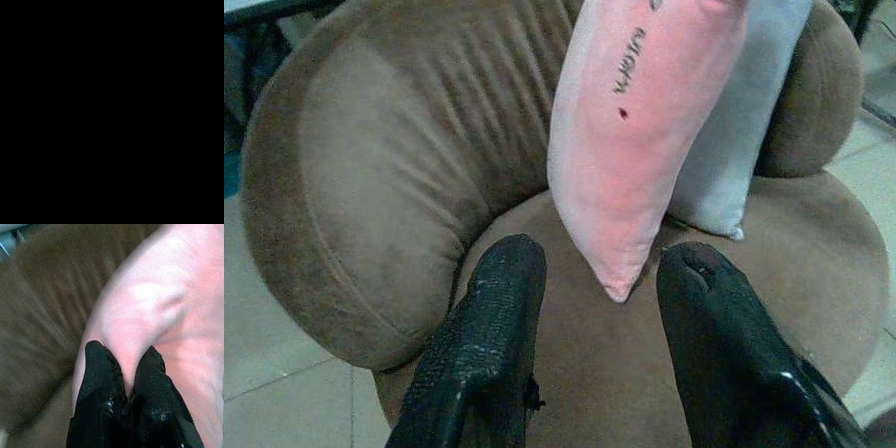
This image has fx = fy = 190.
Find the real distance, not the image one, between pixel (x=130, y=382) and pixel (x=130, y=343). Report lengths in centimetres.

1.6

distance pixel (x=154, y=327) and pixel (x=22, y=368)
Report lengths in centimetres.

43.6

Is it the case that pixel (x=60, y=356) lies farther from the camera than pixel (x=154, y=327)?

Yes

From the camera's point of view, how much farther is pixel (x=22, y=368) than pixel (x=125, y=339), in centimetres?

37.2

Identify the one closer to the camera: pixel (x=130, y=382) or pixel (x=0, y=380).

pixel (x=130, y=382)

what is distance of pixel (x=130, y=343) to the camera
Report lengths in centimetres.

7.7

